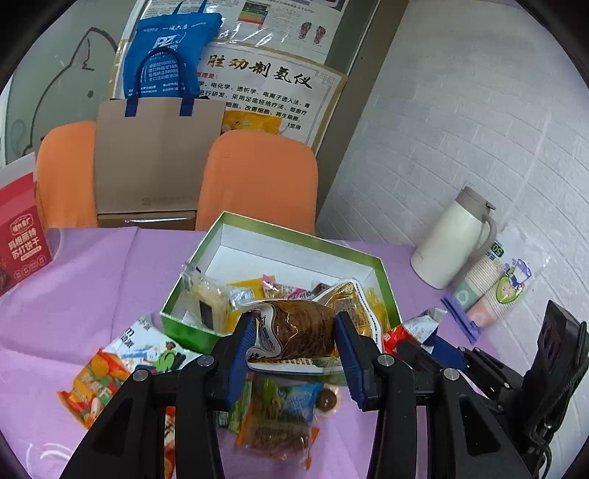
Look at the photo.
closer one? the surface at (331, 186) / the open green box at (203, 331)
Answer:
That's the open green box at (203, 331).
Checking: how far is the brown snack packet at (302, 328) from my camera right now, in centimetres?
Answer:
Close to 11.3 centimetres.
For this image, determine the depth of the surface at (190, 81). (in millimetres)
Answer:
I'd say 488 millimetres.
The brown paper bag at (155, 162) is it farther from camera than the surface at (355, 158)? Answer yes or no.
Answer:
no
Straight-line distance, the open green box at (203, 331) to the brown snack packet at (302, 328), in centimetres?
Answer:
Roughly 11.6 centimetres in a straight line.
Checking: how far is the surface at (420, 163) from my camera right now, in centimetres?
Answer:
It's roughly 61.6 centimetres from the lens.
